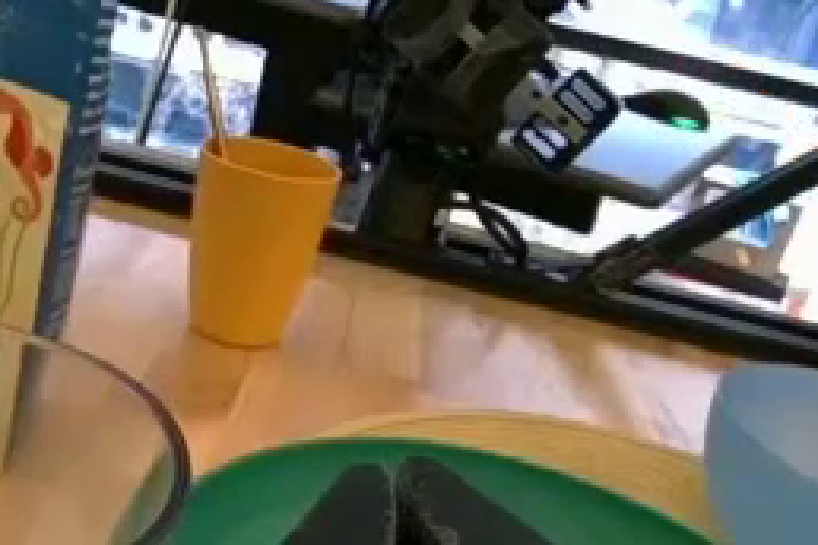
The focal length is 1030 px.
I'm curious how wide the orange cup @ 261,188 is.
I'd put it at 68 mm.
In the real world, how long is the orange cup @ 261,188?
Best guess, 118 mm.
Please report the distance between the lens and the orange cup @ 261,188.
Roughly 535 mm from the viewpoint.
